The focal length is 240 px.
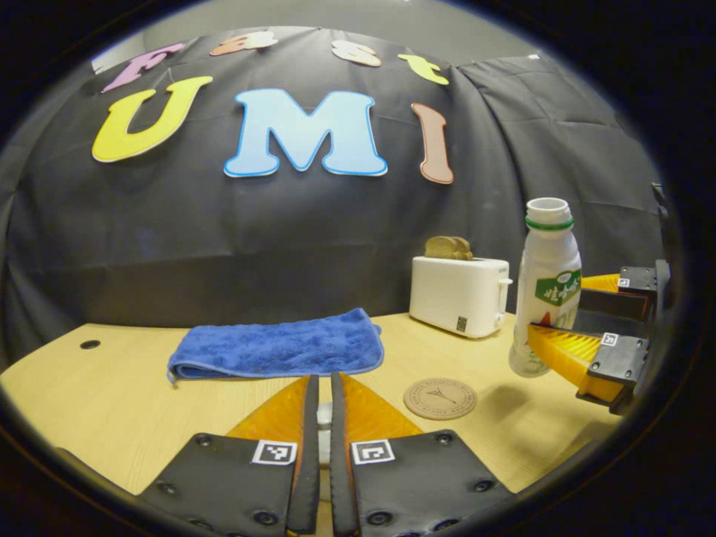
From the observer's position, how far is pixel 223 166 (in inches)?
14.89

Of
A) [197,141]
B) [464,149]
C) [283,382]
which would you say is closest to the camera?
[283,382]

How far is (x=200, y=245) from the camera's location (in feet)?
1.208

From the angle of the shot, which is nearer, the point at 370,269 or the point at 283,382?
the point at 283,382

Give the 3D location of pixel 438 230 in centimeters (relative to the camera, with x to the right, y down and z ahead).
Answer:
(21.4, -11.1, 59.4)

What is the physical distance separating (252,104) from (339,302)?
569 mm

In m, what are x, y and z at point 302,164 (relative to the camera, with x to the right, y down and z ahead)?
(-0.108, -0.248, 0.440)

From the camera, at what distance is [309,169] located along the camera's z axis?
45.0cm

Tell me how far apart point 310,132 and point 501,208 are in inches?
23.43

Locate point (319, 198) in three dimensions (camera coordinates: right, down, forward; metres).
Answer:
(-0.075, -0.163, 0.461)

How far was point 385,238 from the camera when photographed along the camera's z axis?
1.732ft

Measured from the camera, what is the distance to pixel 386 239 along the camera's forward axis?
20.84 inches

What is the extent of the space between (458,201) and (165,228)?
72.8 centimetres

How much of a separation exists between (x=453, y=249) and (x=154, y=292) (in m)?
0.583

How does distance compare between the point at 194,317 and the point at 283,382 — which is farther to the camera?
the point at 194,317

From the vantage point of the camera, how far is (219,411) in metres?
0.171

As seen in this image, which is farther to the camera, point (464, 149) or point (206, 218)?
point (464, 149)

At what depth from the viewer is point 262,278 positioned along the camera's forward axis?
16.69 inches

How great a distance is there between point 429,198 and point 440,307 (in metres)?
0.329

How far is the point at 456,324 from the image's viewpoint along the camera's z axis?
377 millimetres

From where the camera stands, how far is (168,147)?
1.038 ft

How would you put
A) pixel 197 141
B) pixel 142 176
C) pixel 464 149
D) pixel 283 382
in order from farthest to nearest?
pixel 464 149 → pixel 197 141 → pixel 142 176 → pixel 283 382

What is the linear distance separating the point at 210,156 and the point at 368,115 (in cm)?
39.9
